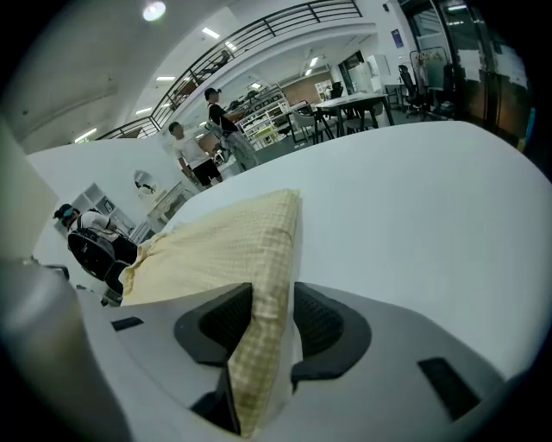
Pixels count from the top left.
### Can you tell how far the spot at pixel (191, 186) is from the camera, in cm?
317.8 cm

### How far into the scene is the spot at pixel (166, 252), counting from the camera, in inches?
8.6 in

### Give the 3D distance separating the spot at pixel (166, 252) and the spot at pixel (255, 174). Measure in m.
0.288 m

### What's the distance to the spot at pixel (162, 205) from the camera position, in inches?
84.8 in

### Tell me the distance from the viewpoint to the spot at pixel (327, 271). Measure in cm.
10.2 cm

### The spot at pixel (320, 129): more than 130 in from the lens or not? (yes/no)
no

